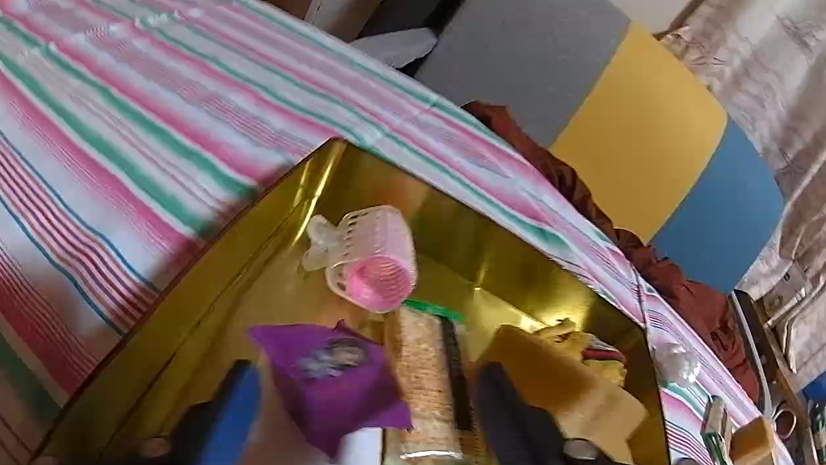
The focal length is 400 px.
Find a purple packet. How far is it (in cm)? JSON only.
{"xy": [334, 380], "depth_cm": 12.9}
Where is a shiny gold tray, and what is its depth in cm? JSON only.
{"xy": [476, 270], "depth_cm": 27.8}
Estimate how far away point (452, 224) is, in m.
0.26
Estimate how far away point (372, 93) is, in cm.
43.5
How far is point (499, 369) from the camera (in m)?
0.10
